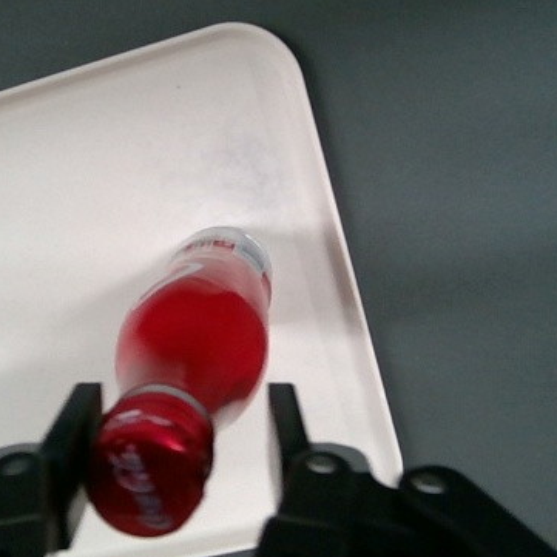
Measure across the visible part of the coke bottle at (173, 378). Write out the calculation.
Actual span ≈ 4.1 cm
Edge pixels: (117, 364), (248, 397)
Apparent span = √((248 - 117)² + (397 - 364)²) = 135 px
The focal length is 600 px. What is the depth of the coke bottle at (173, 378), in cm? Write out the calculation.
Distance = focal length · actual span / apparent span = 600 · 4.1 / 135 = 18.2 cm
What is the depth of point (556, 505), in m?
0.310
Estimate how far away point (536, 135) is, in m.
0.285
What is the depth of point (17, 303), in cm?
31.7
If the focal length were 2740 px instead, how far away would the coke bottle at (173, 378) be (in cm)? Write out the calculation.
Distance = focal length · actual span / apparent span = 2740 · 4.1 / 135 = 83.2 cm
